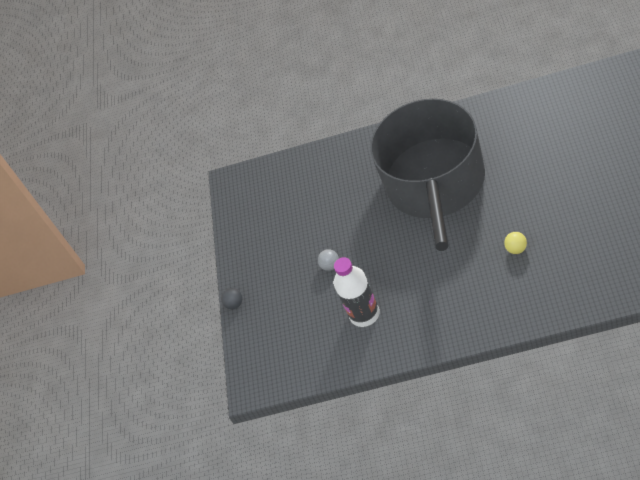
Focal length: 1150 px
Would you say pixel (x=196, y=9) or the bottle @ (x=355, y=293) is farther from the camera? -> Pixel (x=196, y=9)
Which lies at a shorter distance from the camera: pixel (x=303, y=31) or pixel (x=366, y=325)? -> Pixel (x=366, y=325)
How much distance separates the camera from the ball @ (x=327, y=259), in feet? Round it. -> ~7 feet
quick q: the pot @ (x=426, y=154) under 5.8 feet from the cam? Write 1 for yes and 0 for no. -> 0
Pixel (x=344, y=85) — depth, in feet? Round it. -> ~12 feet
